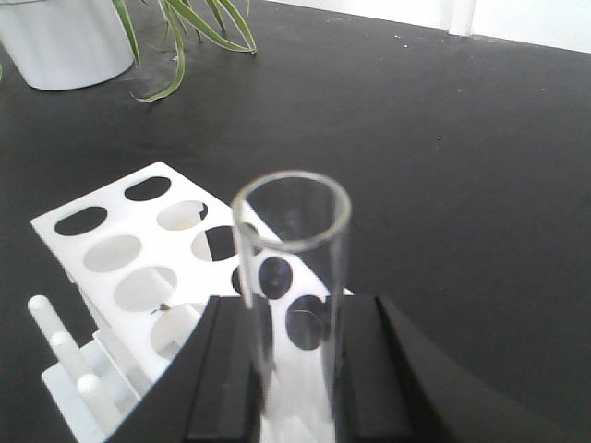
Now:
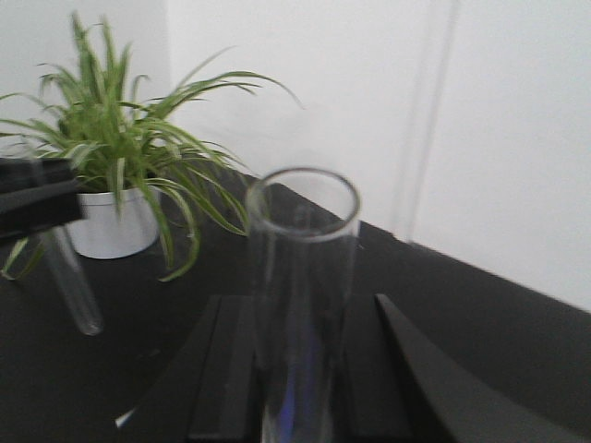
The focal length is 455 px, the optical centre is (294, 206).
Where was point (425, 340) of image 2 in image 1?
on the gripper
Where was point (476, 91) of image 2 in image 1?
out of view
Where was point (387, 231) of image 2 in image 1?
[438, 28]
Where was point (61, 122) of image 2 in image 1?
out of view
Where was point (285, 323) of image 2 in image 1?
moved
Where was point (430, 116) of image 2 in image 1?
out of view
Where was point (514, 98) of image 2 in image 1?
out of view
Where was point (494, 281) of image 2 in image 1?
out of view
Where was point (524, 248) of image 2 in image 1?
out of view
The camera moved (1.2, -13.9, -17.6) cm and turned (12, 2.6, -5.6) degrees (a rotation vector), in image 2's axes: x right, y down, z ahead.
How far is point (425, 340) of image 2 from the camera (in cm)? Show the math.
Match in image 1: it moves with the camera, so can't triangulate
Depth ≈ 9.2 cm
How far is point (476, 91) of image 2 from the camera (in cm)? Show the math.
Match in image 1: out of view, so can't triangulate
Depth ≈ 69.2 cm
